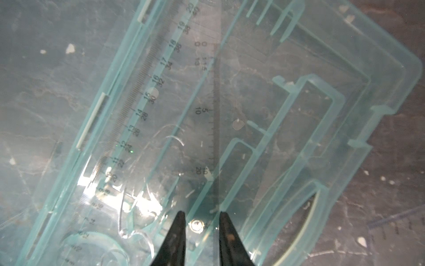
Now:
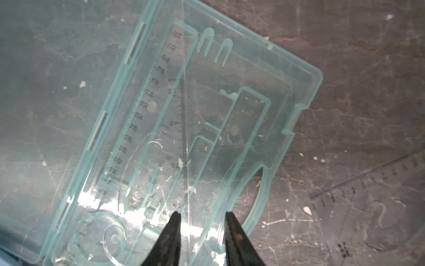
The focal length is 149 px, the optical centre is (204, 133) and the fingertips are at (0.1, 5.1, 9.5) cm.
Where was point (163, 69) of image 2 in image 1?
[193, 36]
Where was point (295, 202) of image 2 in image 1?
[349, 231]
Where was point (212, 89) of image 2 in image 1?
[261, 74]
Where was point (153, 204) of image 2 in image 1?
[168, 224]
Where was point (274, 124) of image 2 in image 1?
[339, 130]
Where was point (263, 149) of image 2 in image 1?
[319, 162]
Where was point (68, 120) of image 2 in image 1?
[47, 102]
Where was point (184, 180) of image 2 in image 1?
[210, 197]
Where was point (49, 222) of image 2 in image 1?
[21, 241]
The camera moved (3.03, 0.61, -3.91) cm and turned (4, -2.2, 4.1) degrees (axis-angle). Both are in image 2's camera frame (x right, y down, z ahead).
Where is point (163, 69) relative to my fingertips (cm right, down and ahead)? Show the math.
In image 1: (193, 36)
Lens distortion: small
Corrected for the turn = (193, 36) rotated by (-4, 2.2, -4.1) degrees = (193, 51)
Disparity in x = 193 − 163 = 30 px
Pixels from centre = 193 − 204 = -11 px
Depth = (focal length × move right − pixels from centre × move ahead) ÷ disparity = (149 × 3.03 − (-11) × (-3.91)) ÷ 30 = (451.47 − 43.01) ÷ 30 = 408.46 ÷ 30 = 13.6 cm
Right of the camera ≈ -3.8 cm
Down from the camera ≈ -5.5 cm
Offset = (right, down, depth) − fingertips = (-3.8, -5.5, 13.6) − (0.1, 5.1, 9.5) = (-3.9, -10.6, 4.1) cm
Would closing now pinch that exact spot? no
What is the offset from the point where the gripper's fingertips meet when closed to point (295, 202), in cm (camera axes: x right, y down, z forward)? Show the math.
In image 1: (349, 231)
Lens distortion: small
Corrected for the turn = (349, 231) rotated by (-4, 2.2, -4.1) degrees = (376, 239)
Disparity in x = 376 − 295 = 81 px
Pixels from centre = 376 − 204 = 172 px
Depth = (focal length × move right − pixels from centre × move ahead) ÷ disparity = (149 × 3.03 − 172 × (-3.91)) ÷ 81 = (451.47 − (-672.52)) ÷ 81 = 1123.99 ÷ 81 = 13.9 cm
Right of the camera ≈ 8.5 cm
Down from the camera ≈ 6.0 cm
Offset = (right, down, depth) − fingertips = (8.5, 6.0, 13.9) − (0.1, 5.1, 9.5) = (8.4, 0.9, 4.4) cm
Would closing now pinch that exact spot? no
